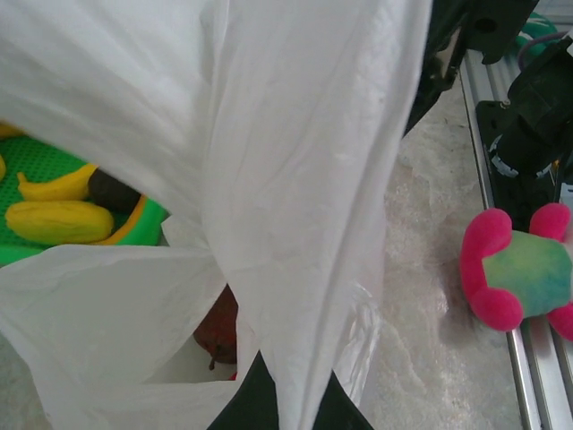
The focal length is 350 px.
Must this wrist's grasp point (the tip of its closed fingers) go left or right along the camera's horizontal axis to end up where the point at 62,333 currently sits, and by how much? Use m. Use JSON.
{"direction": "left", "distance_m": 0.170}

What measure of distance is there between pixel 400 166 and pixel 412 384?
10.02 inches

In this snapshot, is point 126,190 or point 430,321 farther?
point 126,190

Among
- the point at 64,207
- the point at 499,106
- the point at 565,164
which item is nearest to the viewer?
the point at 64,207

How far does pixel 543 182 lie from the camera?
1.374ft

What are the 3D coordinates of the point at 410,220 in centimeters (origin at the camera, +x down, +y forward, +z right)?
(0.5, 41.2, 14.7)

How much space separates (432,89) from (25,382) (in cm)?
43.2

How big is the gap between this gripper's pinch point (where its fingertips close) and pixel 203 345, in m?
0.256

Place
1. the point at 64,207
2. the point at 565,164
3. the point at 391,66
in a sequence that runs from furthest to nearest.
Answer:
1. the point at 565,164
2. the point at 64,207
3. the point at 391,66

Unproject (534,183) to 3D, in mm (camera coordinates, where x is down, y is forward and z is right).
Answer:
(-40, 417, 300)

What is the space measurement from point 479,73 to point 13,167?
672 millimetres

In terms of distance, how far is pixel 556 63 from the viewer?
1.054ft

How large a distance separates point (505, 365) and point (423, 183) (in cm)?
21.4

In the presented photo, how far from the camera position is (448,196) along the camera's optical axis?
1.395 ft

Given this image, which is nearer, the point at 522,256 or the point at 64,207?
the point at 522,256

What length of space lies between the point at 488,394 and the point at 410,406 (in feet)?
0.243

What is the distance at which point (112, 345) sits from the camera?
26.8 centimetres

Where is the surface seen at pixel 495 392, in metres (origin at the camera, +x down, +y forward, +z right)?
(0.164, 0.324, 0.196)

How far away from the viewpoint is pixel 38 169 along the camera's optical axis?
457 millimetres

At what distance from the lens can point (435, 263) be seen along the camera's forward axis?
38.5 centimetres

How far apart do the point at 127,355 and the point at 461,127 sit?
476 millimetres

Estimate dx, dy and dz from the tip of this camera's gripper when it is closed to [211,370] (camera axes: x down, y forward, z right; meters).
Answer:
(0.115, 0.240, -0.072)

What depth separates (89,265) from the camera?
0.836 feet

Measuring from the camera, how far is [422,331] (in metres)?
0.352

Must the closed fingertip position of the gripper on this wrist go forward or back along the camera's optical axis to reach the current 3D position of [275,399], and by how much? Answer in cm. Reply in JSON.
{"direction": "back", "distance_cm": 3.7}

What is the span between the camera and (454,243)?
396 millimetres

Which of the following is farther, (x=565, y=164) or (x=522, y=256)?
(x=565, y=164)
